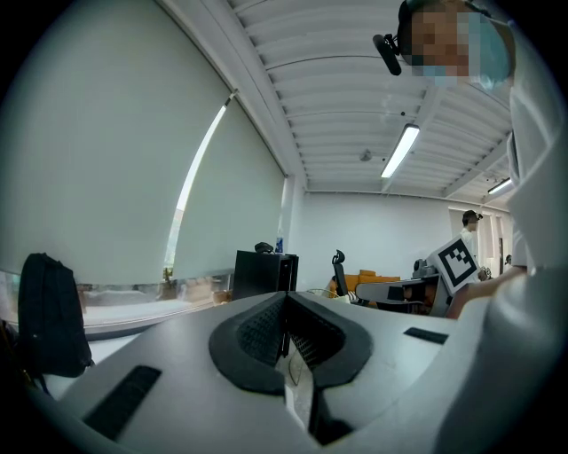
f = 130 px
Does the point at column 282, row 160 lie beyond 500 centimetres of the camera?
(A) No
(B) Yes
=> A
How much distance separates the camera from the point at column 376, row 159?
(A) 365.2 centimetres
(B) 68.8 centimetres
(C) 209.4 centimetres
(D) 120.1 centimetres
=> C
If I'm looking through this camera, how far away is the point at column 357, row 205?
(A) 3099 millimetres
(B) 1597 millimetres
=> A
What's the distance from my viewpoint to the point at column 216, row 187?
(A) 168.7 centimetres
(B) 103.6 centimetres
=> B
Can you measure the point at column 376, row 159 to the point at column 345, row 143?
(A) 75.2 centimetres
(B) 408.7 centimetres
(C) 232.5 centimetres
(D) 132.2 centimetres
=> A
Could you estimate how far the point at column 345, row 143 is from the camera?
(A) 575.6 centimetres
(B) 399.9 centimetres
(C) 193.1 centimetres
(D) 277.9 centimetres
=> C
